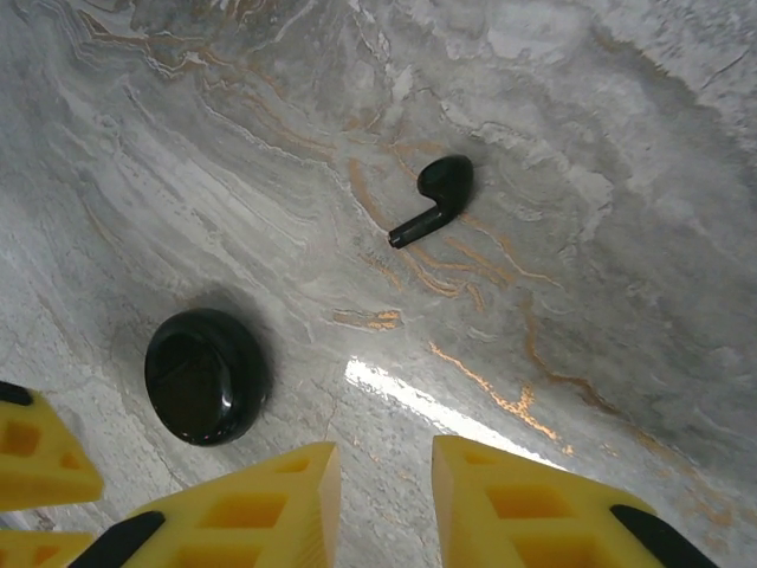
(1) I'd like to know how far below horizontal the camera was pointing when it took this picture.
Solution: around 64 degrees
